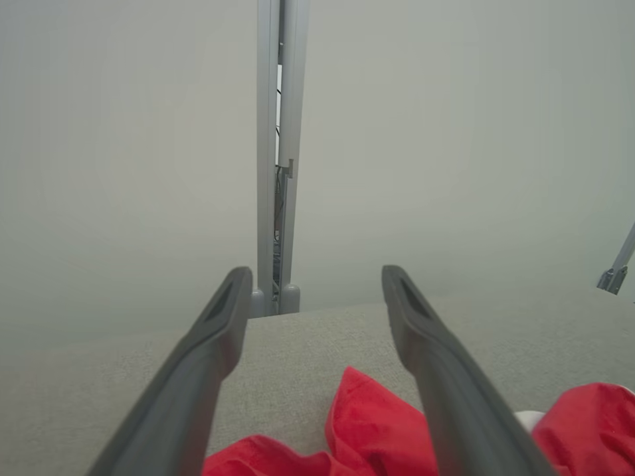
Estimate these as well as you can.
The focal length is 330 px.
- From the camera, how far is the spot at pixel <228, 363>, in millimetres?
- 80 mm
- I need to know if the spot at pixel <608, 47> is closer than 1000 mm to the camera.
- Yes
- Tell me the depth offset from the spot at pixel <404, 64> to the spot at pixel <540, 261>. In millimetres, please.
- 291 mm
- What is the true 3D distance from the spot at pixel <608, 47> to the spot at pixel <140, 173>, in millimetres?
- 903 mm
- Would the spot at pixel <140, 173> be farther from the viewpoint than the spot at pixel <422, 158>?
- No
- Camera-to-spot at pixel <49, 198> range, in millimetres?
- 488 mm
